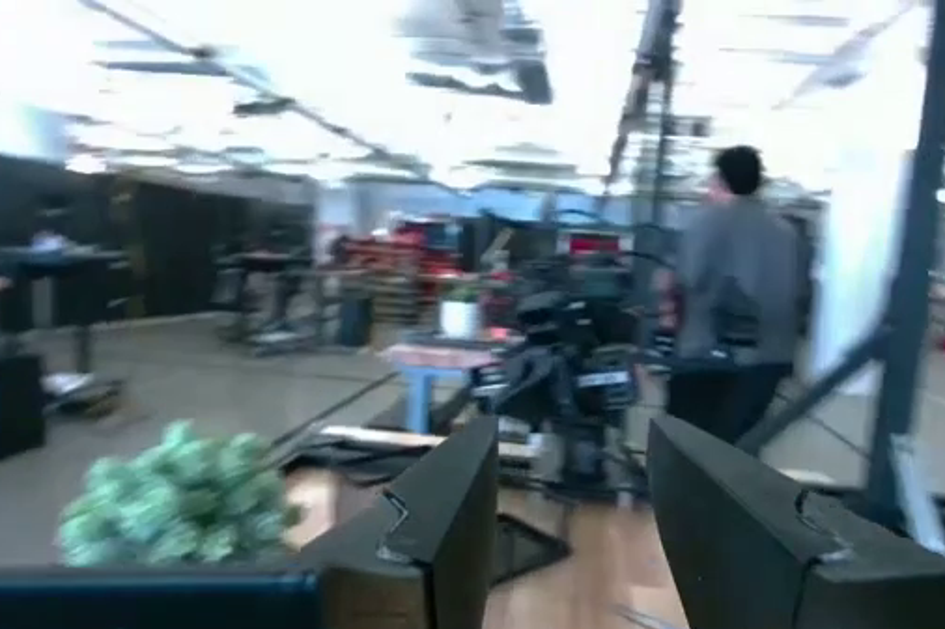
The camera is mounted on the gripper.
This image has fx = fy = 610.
Q: whats the distance gripper tips -> the potted plant seen at (x=182, y=504)
A: about 0.371 meters
